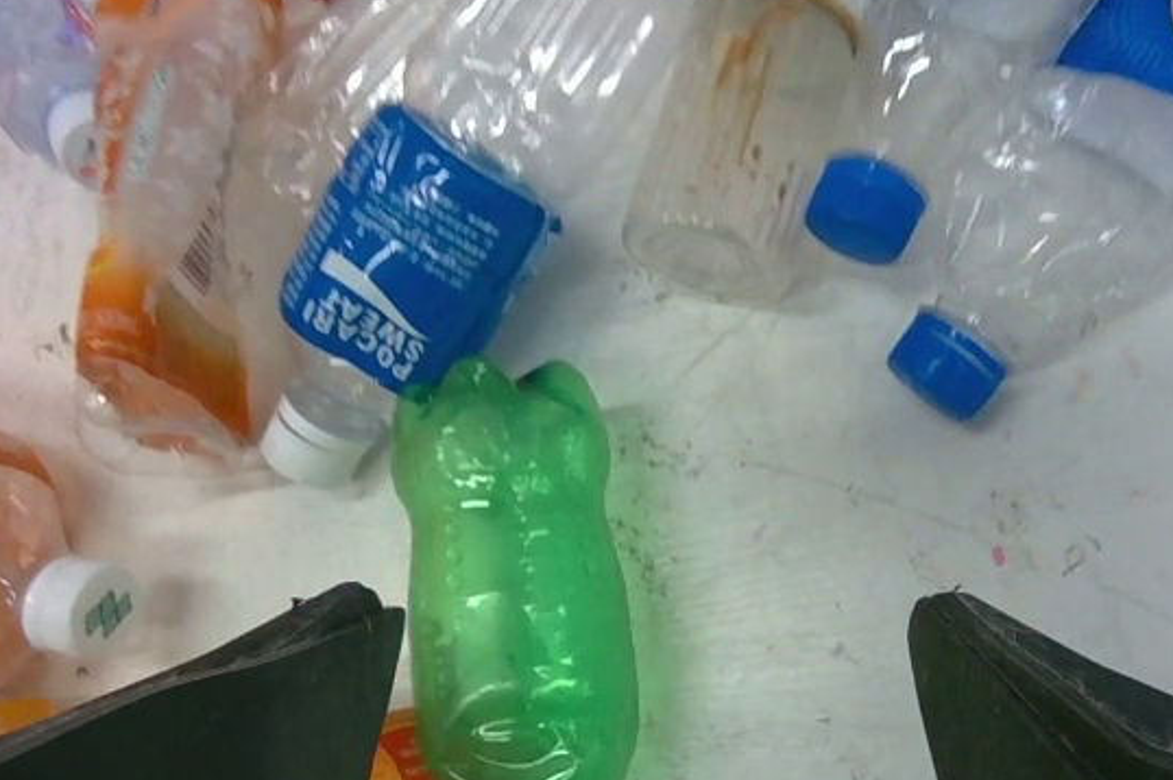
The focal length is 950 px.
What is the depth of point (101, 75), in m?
0.30
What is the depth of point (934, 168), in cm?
25.8
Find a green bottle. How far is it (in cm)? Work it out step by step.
Position in the image: (524, 663)
Opposite edges: (412, 674), (634, 652)
Apparent size = √((634 - 412)² + (674 - 652)²) = 223 px
Physical size ≈ 5.9 cm
Depth = focal length × physical size / apparent size = 950 × 5.9 / 223 = 25.1 cm
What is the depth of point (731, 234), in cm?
25.9
